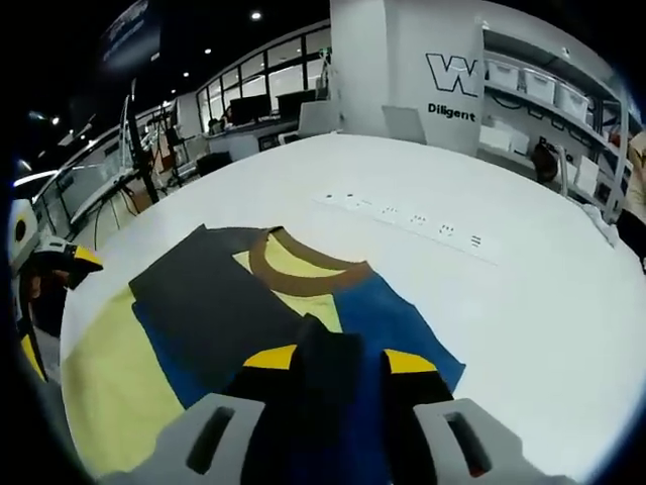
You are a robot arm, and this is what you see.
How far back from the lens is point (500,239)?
Point (500,239) sits about 0.232 m away.

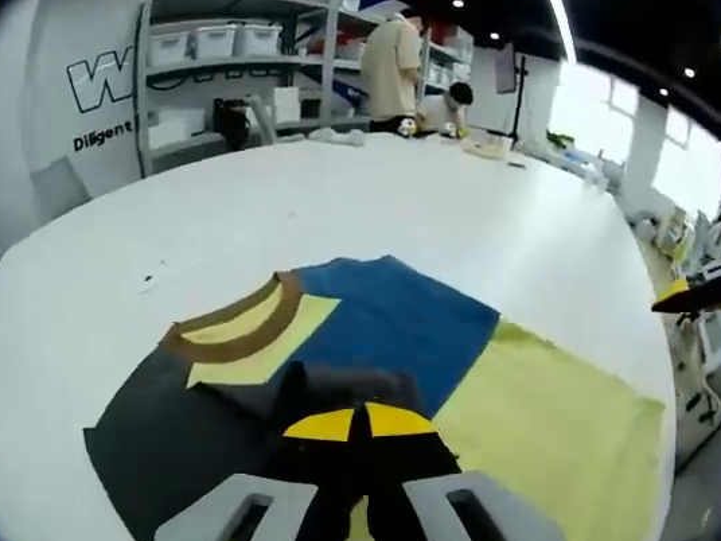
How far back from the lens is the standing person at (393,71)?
The standing person at (393,71) sits about 1.308 m away.

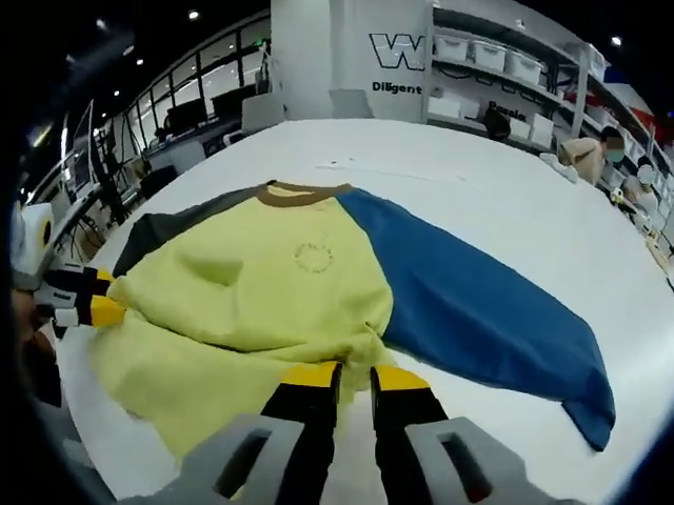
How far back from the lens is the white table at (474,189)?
The white table at (474,189) sits about 0.304 m away.

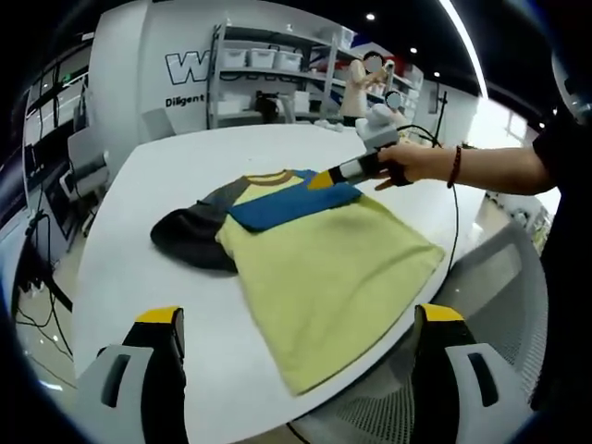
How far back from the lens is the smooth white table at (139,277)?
The smooth white table at (139,277) sits about 0.208 m away.

